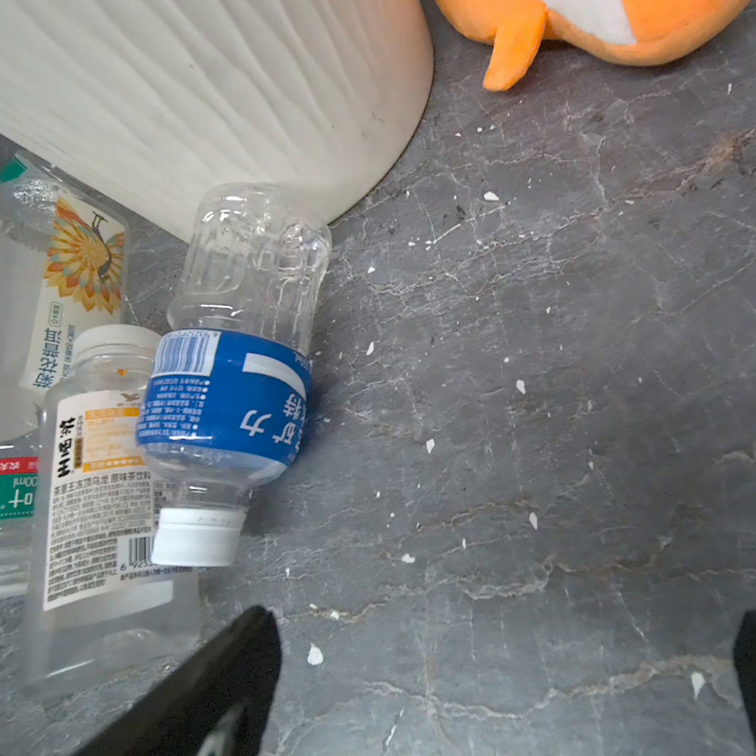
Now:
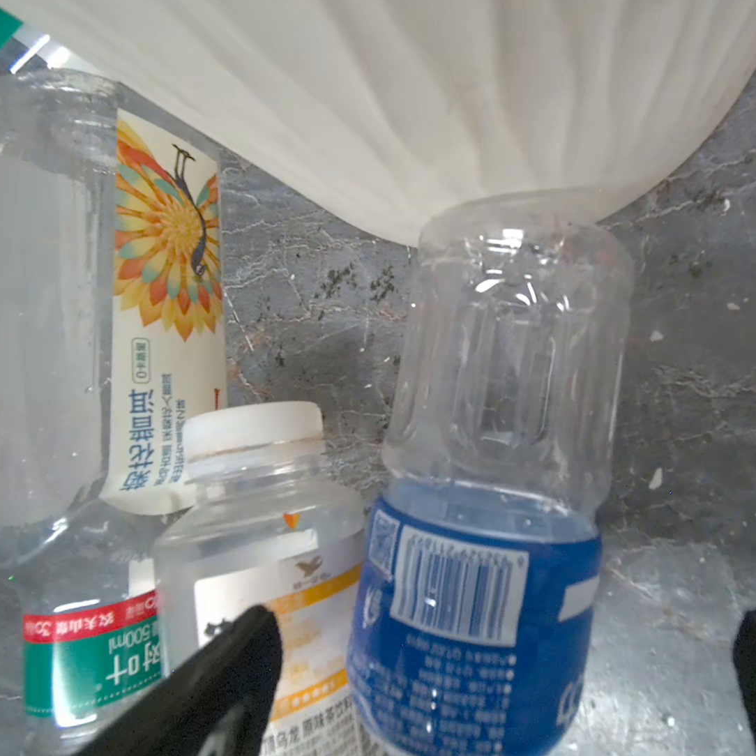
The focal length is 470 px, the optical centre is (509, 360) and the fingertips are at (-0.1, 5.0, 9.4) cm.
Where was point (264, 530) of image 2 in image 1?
[103, 375]
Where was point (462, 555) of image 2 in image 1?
[184, 334]
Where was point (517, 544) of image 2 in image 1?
[216, 329]
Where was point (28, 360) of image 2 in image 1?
out of view
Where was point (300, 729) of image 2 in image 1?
[109, 478]
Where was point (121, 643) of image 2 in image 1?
[22, 482]
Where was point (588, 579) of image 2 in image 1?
[270, 357]
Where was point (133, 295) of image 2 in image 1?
[55, 280]
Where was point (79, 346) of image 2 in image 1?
[19, 305]
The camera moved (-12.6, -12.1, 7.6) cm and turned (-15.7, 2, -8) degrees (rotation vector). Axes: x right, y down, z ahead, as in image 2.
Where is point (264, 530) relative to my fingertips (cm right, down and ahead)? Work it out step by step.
In image 1: (103, 375)
Lens distortion: small
Corrected for the turn = (103, 375) rotated by (15.7, -2, 8) degrees = (64, 179)
Shift in y = 179 - 530 = -351 px
Pixels from centre = 179 - 360 = -181 px
Depth = (focal length * move down - pixels from centre * move ahead) / shift = (470 * (-12.1) - (-181) * 7.6) / (-351) = (-5687 - (-1375.6)) / (-351) = -4311.4 / (-351) = 12.3 cm
Right of the camera ~ -6.4 cm
Down from the camera ~ 4.2 cm
Offset = (right, down, depth) - fingertips = (-6.4, 4.2, 12.3) - (-0.1, 5.0, 9.4) = (-6.3, -0.8, 2.9) cm
Would closing now pinch that exact spot? no
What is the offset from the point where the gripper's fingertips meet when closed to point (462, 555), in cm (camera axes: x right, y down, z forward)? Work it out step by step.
In image 1: (184, 334)
Lens distortion: small
Corrected for the turn = (184, 334) rotated by (15.7, -2, 8) degrees = (152, 145)
Shift in y = 145 - 555 = -410 px
Pixels from centre = 145 - 360 = -215 px
Depth = (focal length * move down - pixels from centre * move ahead) / shift = (470 * (-12.1) - (-215) * 7.6) / (-410) = (-5687 - (-1634)) / (-410) = -4053 / (-410) = 9.9 cm
Right of the camera ~ -1.0 cm
Down from the camera ~ 3.8 cm
Offset = (right, down, depth) - fingertips = (-1.0, 3.8, 9.9) - (-0.1, 5.0, 9.4) = (-0.9, -1.2, 0.5) cm
Would closing now pinch that exact spot? maybe
